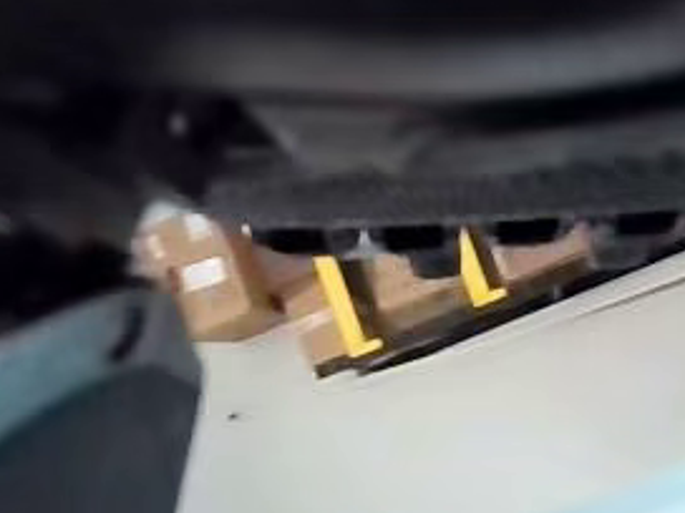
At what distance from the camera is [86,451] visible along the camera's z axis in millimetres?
60

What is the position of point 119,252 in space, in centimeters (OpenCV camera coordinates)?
(-1.8, 0.0, 6.3)

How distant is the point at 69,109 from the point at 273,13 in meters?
0.018

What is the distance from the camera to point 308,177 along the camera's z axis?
0.067m

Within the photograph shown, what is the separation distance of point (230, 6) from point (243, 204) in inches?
0.74

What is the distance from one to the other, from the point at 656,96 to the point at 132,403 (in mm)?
48

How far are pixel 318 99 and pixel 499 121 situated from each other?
0.045 feet

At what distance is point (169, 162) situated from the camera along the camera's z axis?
6.5 cm

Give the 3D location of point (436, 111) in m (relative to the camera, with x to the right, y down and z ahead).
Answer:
(0.007, -0.010, 0.059)

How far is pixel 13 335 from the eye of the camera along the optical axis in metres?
0.051

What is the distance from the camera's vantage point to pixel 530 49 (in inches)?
2.18

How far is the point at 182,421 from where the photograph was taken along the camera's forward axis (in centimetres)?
7.4

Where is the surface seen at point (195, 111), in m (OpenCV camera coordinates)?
(-0.011, -0.011, 0.062)

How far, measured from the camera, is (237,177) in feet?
0.219

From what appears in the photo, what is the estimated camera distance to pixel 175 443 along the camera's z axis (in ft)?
0.242

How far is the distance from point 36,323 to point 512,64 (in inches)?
1.47

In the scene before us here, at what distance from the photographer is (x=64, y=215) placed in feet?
0.199
